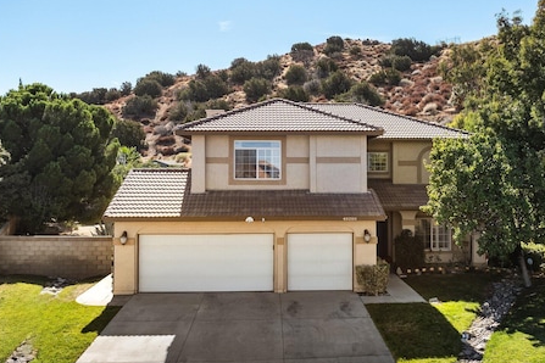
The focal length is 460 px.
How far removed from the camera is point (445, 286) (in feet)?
56.7

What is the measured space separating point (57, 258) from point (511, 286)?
18.2 metres

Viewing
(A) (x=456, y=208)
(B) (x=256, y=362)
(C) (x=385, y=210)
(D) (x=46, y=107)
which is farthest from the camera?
(D) (x=46, y=107)

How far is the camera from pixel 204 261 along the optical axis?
55.1 ft

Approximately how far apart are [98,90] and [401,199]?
7081 cm

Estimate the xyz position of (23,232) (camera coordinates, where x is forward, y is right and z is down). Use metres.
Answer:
(23.54, -12.43, 2.55)

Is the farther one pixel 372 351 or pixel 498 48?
pixel 498 48

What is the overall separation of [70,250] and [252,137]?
9114 mm

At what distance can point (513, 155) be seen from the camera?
16.1m

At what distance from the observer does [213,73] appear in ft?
260

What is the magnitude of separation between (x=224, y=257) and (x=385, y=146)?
9407 mm

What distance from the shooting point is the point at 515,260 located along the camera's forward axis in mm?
19607

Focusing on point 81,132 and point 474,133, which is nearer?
point 474,133

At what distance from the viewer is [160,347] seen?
1209 cm

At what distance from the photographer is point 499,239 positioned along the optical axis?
15.4 meters

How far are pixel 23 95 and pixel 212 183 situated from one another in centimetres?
1371

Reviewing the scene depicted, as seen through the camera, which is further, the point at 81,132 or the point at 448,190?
the point at 81,132

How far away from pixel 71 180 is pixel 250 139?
35.7 ft

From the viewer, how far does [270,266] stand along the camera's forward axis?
16824 mm

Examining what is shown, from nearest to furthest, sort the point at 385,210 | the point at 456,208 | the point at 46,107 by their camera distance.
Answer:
the point at 456,208 < the point at 385,210 < the point at 46,107

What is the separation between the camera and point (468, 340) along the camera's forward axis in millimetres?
12200

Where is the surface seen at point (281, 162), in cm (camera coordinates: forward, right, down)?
(1806, 35, -74)

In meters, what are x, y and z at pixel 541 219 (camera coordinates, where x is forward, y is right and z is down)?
(15.16, 9.17, 1.30)
